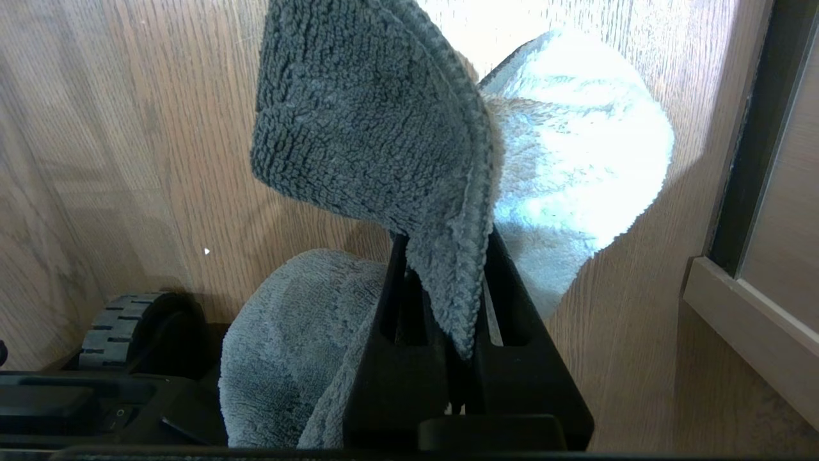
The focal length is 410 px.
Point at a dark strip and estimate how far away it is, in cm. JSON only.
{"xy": [791, 27], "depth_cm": 35.5}
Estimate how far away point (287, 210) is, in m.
0.476
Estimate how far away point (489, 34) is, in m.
0.400
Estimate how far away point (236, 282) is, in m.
0.516
